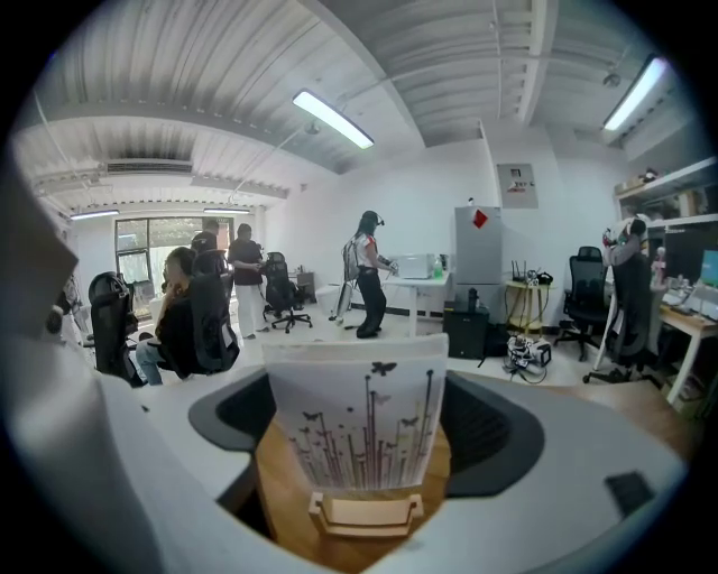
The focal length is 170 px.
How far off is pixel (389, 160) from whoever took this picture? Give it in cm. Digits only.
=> 253.5
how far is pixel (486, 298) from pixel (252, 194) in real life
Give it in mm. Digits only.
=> 4984
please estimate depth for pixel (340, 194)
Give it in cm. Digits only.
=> 316.2
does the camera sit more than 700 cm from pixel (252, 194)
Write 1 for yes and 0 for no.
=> 0
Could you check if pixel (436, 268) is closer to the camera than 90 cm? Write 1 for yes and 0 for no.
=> 0
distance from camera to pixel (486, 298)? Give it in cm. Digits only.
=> 165.5
